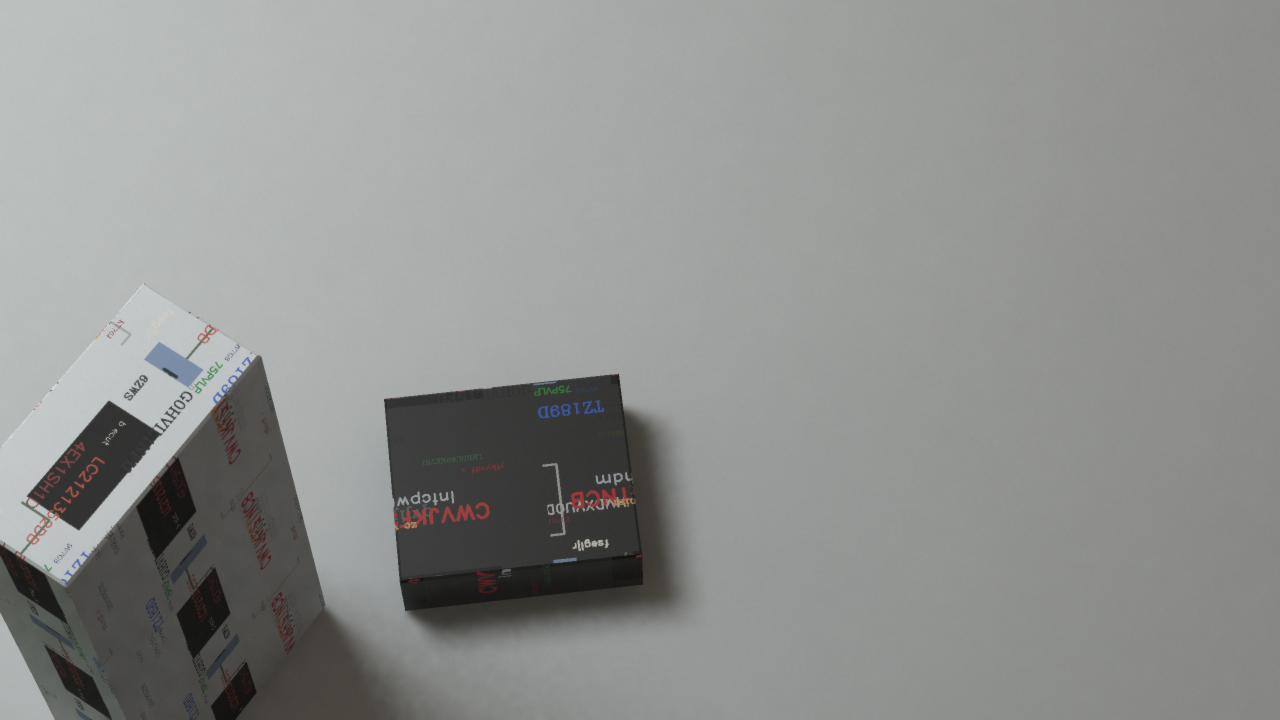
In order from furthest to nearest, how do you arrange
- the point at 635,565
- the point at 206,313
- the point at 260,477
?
1. the point at 206,313
2. the point at 635,565
3. the point at 260,477

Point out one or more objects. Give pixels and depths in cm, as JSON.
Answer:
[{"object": "box", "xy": [512, 492], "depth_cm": 93.1}]

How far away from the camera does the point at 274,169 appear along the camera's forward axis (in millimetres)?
1016

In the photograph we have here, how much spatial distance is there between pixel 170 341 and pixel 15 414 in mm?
201

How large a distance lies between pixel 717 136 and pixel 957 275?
9.9 cm

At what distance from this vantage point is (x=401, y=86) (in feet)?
3.384

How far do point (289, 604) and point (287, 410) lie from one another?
8.8 centimetres

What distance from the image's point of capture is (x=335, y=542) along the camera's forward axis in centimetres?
94.9

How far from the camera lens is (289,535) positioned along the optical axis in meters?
0.876

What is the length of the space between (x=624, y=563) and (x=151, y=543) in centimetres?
18.6

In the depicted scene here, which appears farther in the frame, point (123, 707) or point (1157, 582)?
point (1157, 582)

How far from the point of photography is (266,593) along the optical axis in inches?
34.83

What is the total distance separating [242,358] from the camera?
0.786m

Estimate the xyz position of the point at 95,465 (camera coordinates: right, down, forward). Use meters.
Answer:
(-0.144, 0.028, 0.771)

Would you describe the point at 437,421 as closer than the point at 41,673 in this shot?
No

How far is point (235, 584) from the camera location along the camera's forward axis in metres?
0.858

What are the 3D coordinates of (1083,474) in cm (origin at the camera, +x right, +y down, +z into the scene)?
(14.6, 3.8, 95.8)

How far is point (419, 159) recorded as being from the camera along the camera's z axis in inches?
40.05
